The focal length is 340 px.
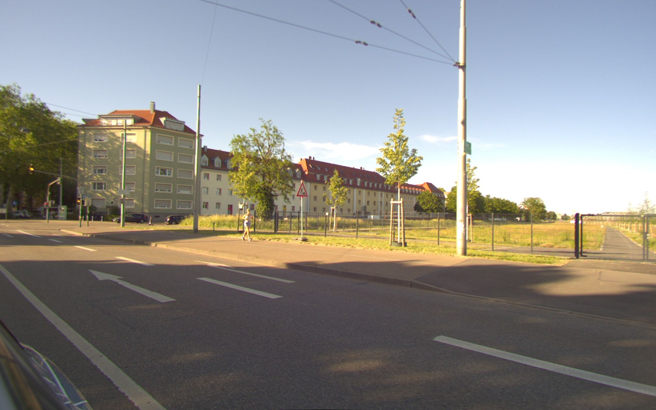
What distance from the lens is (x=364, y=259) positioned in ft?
40.0

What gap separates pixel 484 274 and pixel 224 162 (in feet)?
238

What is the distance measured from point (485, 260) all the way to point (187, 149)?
64.8m

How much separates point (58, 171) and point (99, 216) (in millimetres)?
17315

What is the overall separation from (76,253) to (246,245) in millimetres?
7491

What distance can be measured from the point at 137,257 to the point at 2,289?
21.7 feet

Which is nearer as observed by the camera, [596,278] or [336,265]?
[596,278]

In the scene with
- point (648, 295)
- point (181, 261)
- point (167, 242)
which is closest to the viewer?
point (648, 295)

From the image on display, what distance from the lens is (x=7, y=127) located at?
55071 millimetres

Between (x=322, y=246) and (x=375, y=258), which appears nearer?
(x=375, y=258)

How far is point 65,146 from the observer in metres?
62.4

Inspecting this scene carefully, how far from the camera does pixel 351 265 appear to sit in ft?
35.5

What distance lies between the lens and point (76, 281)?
8266mm

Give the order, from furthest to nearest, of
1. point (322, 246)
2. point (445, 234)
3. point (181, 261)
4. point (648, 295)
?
1. point (445, 234)
2. point (322, 246)
3. point (181, 261)
4. point (648, 295)

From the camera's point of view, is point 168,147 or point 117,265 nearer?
point 117,265

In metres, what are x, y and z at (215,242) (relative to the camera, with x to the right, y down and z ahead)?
(-6.21, 2.18, 19.71)

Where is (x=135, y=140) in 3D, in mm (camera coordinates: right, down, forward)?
(-33921, -11045, 61679)

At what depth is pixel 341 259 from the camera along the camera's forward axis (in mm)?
12332

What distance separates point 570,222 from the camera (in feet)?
43.4

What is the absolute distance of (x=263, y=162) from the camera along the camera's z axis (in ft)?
173

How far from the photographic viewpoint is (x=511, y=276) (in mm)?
8784

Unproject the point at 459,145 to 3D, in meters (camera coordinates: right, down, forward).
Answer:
(4.68, -1.95, 11.68)

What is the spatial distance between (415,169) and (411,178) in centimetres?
44
